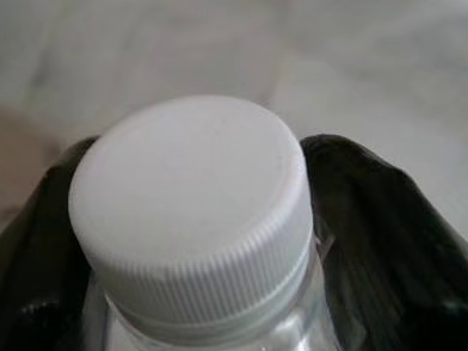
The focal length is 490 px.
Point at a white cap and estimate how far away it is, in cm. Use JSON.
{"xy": [190, 204], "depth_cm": 6.3}
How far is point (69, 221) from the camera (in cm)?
6.6
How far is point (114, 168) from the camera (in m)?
0.070
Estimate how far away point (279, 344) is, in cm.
7.5
